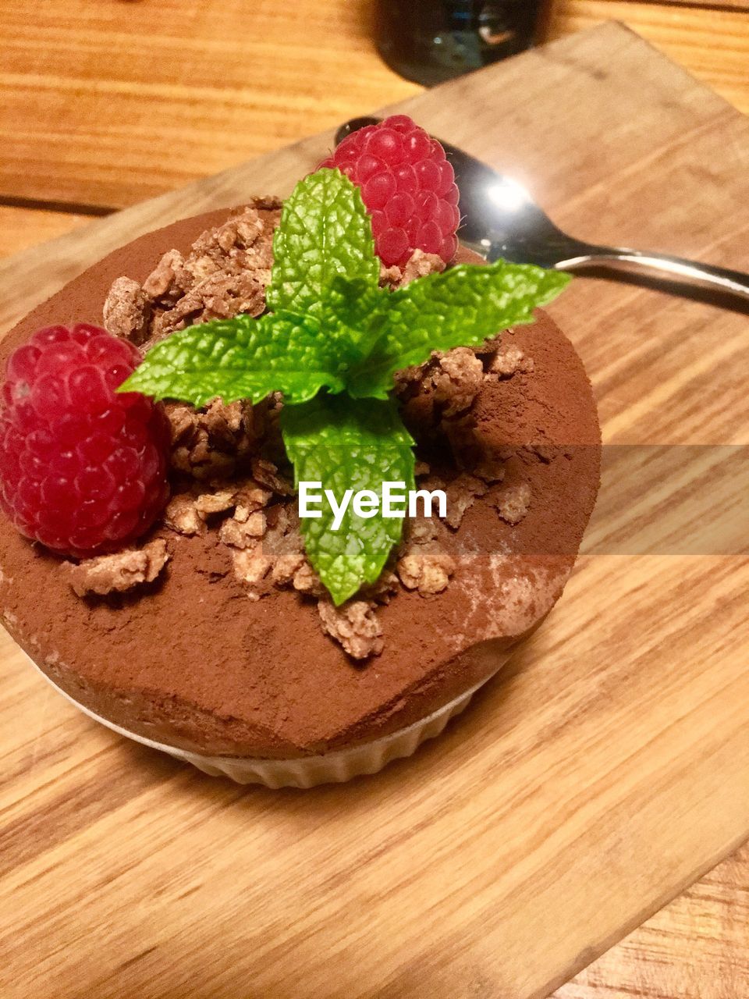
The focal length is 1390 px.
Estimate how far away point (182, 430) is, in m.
0.200
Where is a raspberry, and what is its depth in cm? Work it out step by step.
Pixel: (402, 189)
Endpoints: (370, 125), (445, 263)
Apparent size = sqrt((445 - 370)**2 + (263 - 125)**2) = 157 px
Physical size ~ 2.4 cm
Depth = focal length * physical size / apparent size = 1390 * 2.4 / 157 = 21.2 cm
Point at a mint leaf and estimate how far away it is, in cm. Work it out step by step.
Pixel: (243, 362)
Endpoints: (118, 389), (357, 352)
Apparent size = sqrt((357 - 118)**2 + (389 - 352)**2) = 242 px
Physical size ~ 3.3 cm
Depth = focal length * physical size / apparent size = 1390 * 3.3 / 242 = 19.0 cm
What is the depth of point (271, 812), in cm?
23.1
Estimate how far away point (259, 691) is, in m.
0.194
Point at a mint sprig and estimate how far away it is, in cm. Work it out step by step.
Pixel: (339, 357)
Endpoints: (307, 553), (360, 193)
Apparent size = sqrt((360 - 307)**2 + (553 - 193)**2) = 364 px
Physical size ~ 5.0 cm
Depth = focal length * physical size / apparent size = 1390 * 5.0 / 364 = 19.1 cm
